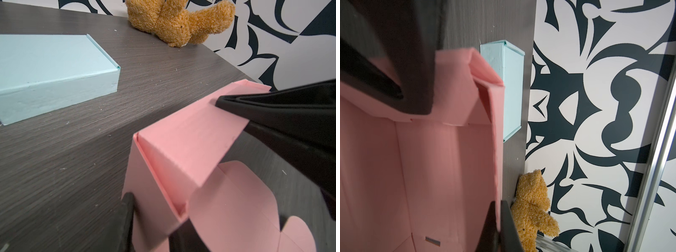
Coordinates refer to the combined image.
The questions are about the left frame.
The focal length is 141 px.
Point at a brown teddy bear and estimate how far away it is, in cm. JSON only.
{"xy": [178, 19], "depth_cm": 40.8}
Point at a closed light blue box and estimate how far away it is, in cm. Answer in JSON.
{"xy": [40, 71], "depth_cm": 16.2}
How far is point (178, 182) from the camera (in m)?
0.061
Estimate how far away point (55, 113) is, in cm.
18.2
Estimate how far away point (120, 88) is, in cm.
25.4
